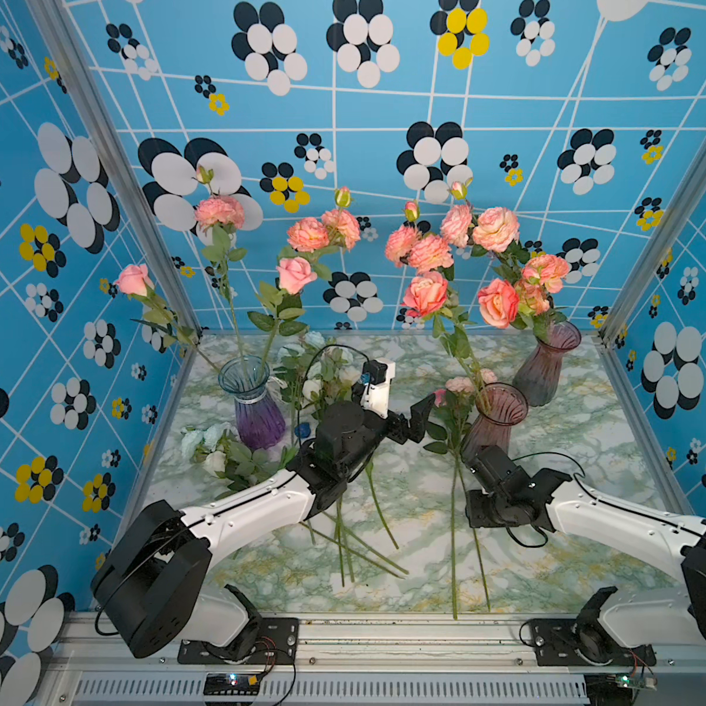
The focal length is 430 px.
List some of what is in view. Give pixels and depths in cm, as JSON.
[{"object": "pink peony flower stem", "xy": [496, 227], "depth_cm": 73.9}, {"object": "blue purple glass vase", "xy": [246, 378], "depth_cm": 90.6}, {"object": "single pink rose stem", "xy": [498, 299], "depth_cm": 68.6}, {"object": "aluminium front rail frame", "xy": [343, 661], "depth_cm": 74.6}]
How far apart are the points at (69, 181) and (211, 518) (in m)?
0.679
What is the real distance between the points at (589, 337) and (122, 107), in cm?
122.9
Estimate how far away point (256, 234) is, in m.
1.008
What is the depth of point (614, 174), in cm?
92.0
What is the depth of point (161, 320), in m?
0.769
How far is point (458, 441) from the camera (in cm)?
98.0
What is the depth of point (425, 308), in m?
0.681
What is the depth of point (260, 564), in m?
0.839
